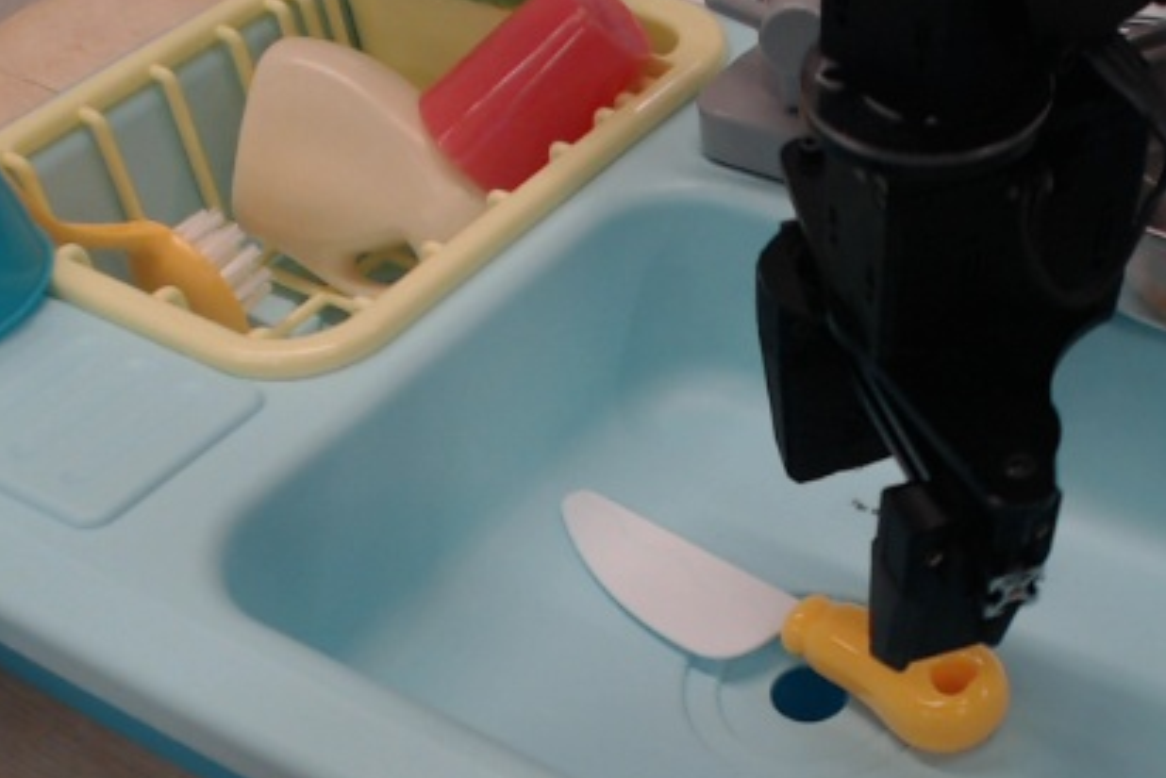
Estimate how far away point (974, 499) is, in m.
0.285
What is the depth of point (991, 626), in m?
0.327
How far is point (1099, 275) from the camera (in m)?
0.293
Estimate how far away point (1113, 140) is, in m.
0.272
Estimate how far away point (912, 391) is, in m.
0.286
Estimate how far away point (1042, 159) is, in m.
0.270
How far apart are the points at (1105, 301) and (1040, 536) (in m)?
0.042
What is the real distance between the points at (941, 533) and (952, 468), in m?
0.011
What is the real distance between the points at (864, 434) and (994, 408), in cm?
8.1
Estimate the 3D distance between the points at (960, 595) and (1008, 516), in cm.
4.3
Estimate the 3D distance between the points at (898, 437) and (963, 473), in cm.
3.5
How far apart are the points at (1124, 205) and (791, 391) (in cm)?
8.7
